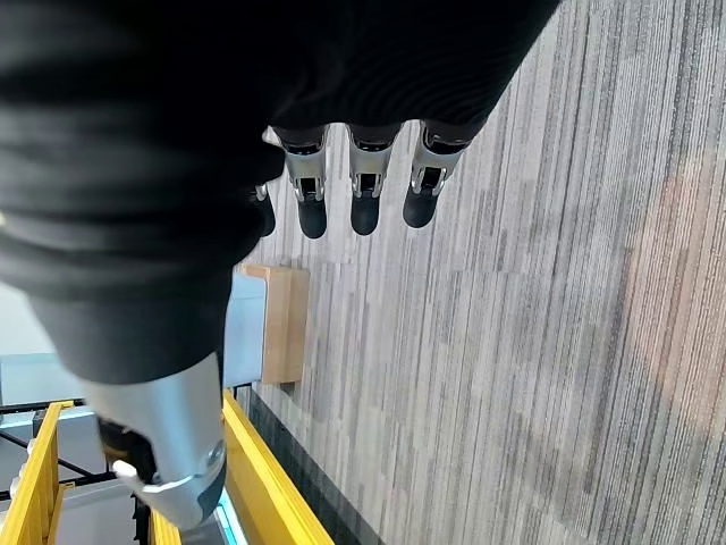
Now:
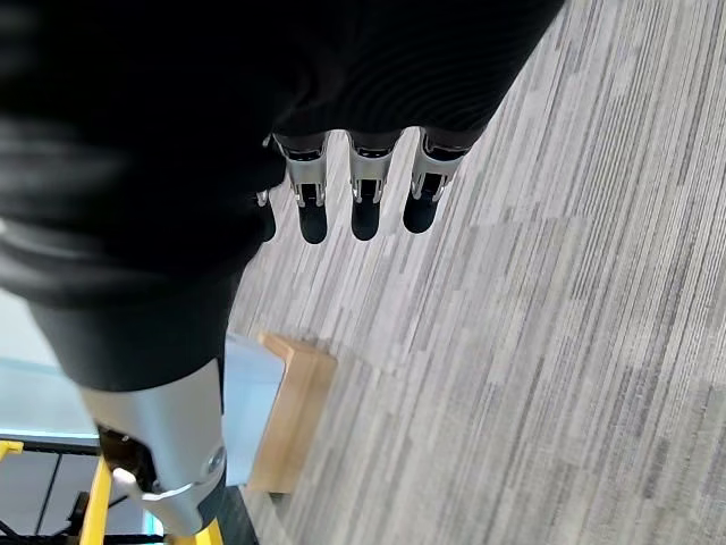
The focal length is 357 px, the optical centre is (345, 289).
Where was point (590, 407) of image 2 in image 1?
[463, 232]
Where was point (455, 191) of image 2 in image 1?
hidden
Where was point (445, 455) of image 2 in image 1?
[388, 305]
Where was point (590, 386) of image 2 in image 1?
[462, 217]
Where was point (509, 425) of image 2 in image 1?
[422, 266]
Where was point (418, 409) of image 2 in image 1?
[367, 281]
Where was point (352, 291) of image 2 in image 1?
hidden
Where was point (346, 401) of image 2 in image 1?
[321, 298]
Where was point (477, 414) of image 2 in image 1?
[402, 268]
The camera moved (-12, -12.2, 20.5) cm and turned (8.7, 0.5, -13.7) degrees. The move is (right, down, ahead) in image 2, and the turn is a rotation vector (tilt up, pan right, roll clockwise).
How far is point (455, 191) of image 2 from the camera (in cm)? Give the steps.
Match in image 1: hidden, so can't triangulate
Estimated depth ~ 86.6 cm
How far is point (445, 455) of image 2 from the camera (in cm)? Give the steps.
Match in image 1: (388, 305)
Lens distortion: small
With the camera's turn undone = (388, 305) rotated by (-8.7, -0.5, 13.7) degrees = (374, 369)
Shift in y = 369 - 455 = -86 px
Pixels from centre = 369 - 289 = 80 px
Depth = (focal length * move down - pixels from centre * move ahead) / shift = (357 * (-12.2) - 80 * 20.5) / (-86) = (-4355.4 - 1640) / (-86) = -5995.4 / (-86) = 69.7 cm
